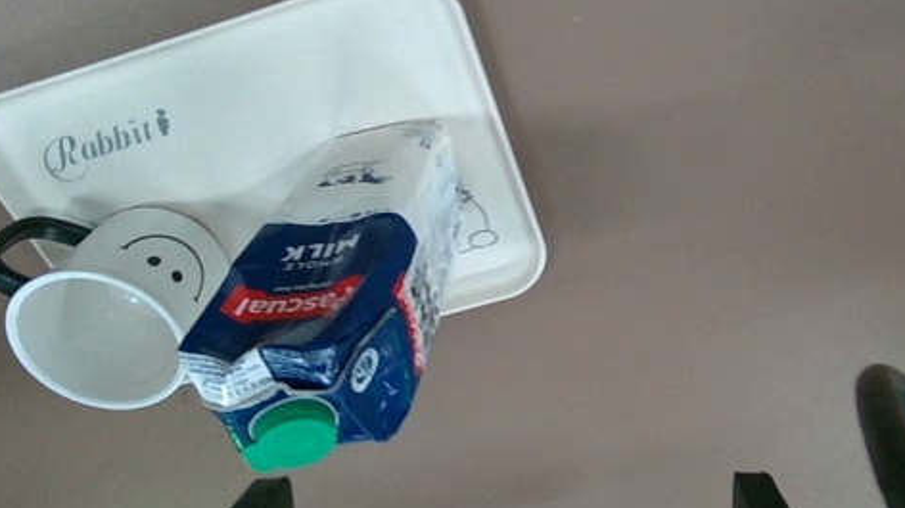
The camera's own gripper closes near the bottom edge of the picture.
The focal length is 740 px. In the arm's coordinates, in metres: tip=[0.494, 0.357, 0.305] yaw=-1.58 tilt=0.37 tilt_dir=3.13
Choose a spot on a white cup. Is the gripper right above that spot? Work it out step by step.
White cup: at (94, 326)
Going straight down, the gripper lands at: (537, 70)
Offset right in the picture ≈ -0.270 m
Offset up in the picture ≈ -0.133 m
Picture right, in the arm's axes = (cos(yaw), sin(yaw)) = (cos(-1.58), sin(-1.58)) = (-0.009, -1.000)
Picture up, in the arm's axes = (-sin(yaw), cos(yaw)) = (1.000, -0.009)
Move = offset right × picture right + offset up × picture up = -0.270 × (-0.009, -1.000) + (-0.133) × (1.000, -0.009) = (-0.131, 0.271) m
Target = tip + move = (0.494, 0.357) + (-0.131, 0.271) = (0.363, 0.628) m
Distance to move = √((-0.131)² + 0.271²) = 0.301 m
Lined up (within 0.02 m)? 0.301 ≥ 0.02, so no
